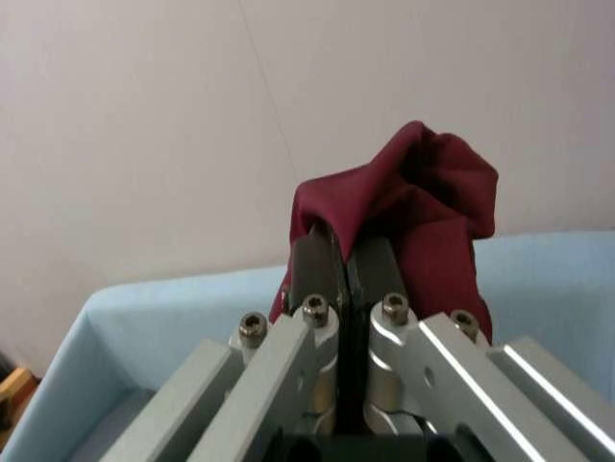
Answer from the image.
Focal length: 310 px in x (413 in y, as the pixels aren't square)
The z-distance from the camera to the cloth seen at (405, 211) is 13.5 centimetres.
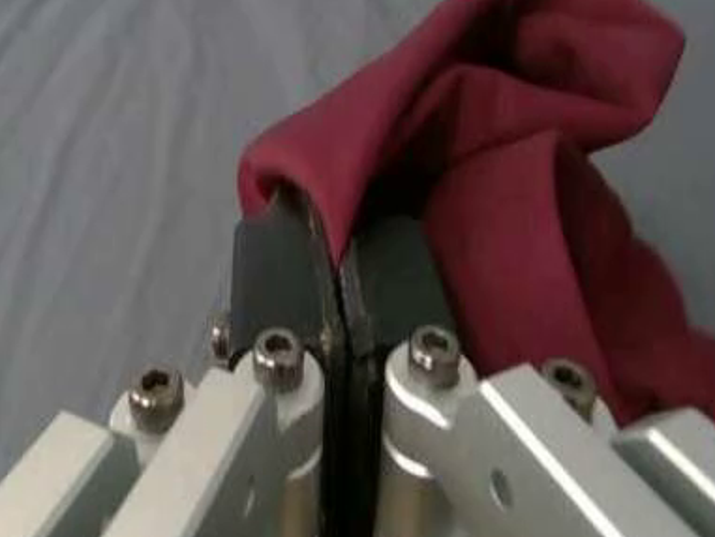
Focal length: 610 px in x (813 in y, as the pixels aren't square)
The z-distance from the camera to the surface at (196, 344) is 36.5 centimetres.
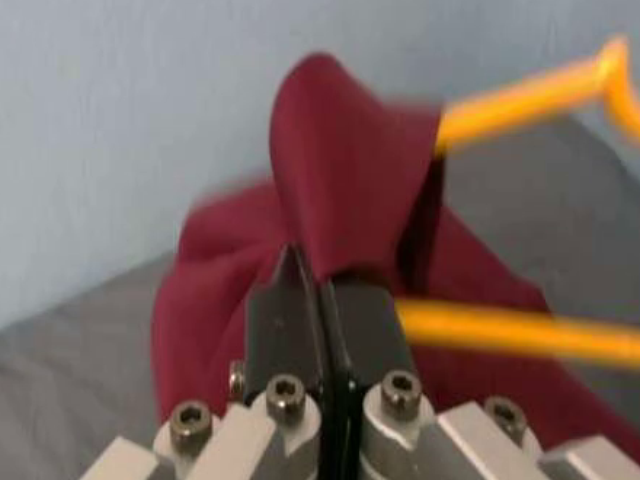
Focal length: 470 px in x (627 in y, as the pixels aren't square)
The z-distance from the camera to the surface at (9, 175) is 49.8 centimetres.
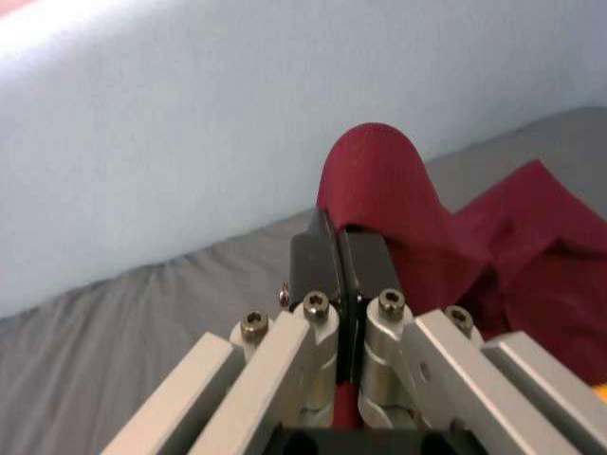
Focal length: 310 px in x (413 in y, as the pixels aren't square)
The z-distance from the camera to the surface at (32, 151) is 48.6 centimetres.
